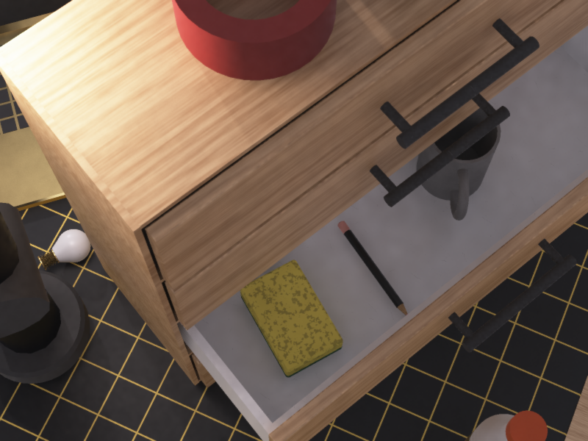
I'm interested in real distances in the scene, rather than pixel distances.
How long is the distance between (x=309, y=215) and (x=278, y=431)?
6.86 inches

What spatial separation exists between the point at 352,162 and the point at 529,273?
1.271 feet

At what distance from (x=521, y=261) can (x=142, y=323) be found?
0.397 m

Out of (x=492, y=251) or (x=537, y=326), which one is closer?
(x=492, y=251)

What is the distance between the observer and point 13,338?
0.997 meters

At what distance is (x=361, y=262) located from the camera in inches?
39.30

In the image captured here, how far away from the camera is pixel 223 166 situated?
0.674 metres

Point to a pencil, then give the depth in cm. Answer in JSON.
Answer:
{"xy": [372, 267], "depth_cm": 98.9}

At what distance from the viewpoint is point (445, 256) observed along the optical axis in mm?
1001

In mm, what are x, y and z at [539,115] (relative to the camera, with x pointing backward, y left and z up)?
(-1055, -246, 106)

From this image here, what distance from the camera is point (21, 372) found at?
1.045 meters

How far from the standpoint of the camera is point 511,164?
3.397 ft

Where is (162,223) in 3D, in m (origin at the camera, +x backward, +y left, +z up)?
(-0.667, 0.083, -0.002)

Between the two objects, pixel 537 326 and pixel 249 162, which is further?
pixel 537 326

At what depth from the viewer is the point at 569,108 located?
105.8cm

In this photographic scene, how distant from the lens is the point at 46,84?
0.695 meters

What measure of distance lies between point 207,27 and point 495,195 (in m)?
0.455

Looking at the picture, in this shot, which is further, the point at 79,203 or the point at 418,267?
the point at 418,267
